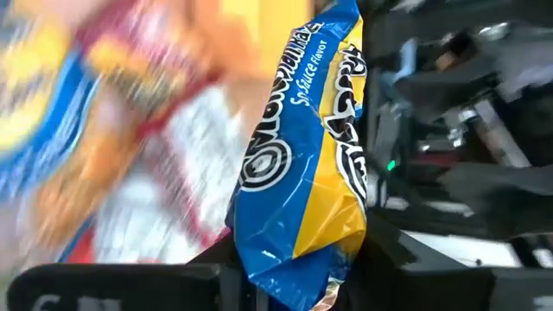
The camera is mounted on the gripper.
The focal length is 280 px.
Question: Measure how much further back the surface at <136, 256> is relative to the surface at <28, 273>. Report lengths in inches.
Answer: 6.7

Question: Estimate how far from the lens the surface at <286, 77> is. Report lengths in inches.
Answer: 4.2

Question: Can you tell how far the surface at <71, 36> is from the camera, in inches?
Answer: 7.6

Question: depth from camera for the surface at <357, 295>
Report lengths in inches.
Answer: 3.1

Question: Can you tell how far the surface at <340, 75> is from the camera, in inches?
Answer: 4.2

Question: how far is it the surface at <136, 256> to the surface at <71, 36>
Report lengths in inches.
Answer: 6.4

